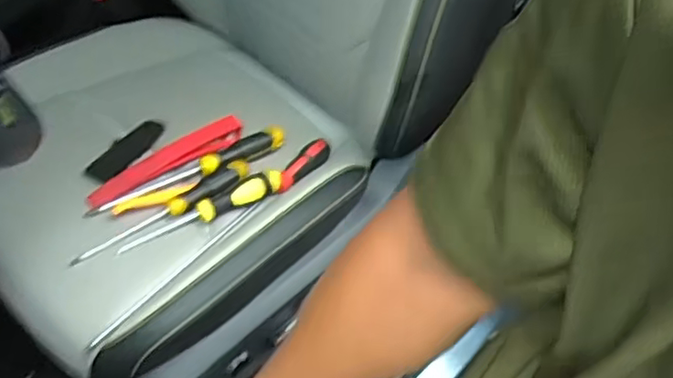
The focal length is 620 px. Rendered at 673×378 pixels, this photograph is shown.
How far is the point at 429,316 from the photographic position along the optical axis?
37.7 centimetres

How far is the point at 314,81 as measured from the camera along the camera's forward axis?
91.2cm

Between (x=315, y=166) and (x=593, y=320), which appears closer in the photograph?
(x=593, y=320)

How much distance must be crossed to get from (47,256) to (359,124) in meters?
0.457

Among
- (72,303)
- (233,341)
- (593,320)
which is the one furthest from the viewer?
(233,341)

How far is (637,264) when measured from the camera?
0.198m

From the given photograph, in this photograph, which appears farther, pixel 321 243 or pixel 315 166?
pixel 315 166

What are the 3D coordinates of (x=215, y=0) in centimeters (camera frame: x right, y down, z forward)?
(-19.6, -30.6, 100.3)

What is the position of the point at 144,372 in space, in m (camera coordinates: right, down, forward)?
(-0.223, 0.213, 0.717)

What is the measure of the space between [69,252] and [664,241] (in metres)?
0.667

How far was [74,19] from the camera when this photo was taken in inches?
36.89

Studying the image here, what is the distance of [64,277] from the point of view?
0.699 meters

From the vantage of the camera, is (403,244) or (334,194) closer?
(403,244)

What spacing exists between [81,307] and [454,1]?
20.73 inches

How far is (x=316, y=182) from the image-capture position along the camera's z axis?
0.815 m

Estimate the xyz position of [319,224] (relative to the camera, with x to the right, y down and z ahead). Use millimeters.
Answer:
(-21, 44, 779)

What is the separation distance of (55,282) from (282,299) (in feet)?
0.865

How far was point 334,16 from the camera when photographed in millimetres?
807

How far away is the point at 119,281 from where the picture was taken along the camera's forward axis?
70.6 centimetres

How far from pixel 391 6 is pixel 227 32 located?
0.365 m

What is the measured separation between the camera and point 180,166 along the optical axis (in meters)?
0.804

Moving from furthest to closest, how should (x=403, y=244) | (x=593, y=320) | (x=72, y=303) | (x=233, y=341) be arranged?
(x=233, y=341), (x=72, y=303), (x=403, y=244), (x=593, y=320)

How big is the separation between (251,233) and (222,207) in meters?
0.049
